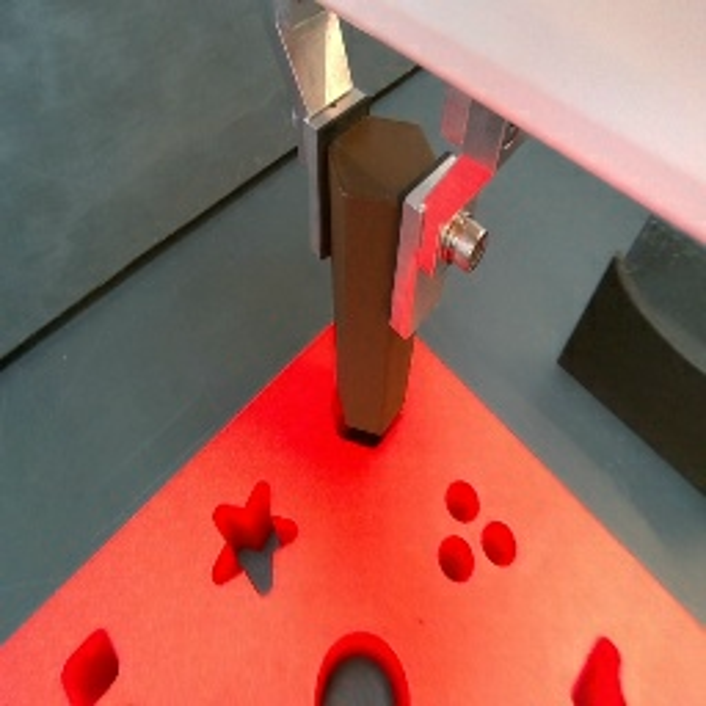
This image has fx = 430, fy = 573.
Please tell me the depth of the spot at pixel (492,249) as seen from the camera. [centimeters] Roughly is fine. 33 cm
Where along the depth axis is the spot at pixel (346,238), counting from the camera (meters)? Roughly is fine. 0.13 m
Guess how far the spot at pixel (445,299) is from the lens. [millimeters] 311 mm
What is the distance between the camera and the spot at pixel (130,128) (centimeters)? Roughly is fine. 31 cm
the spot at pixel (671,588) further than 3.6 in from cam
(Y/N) Y
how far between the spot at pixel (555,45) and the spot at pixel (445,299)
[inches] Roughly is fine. 10 in
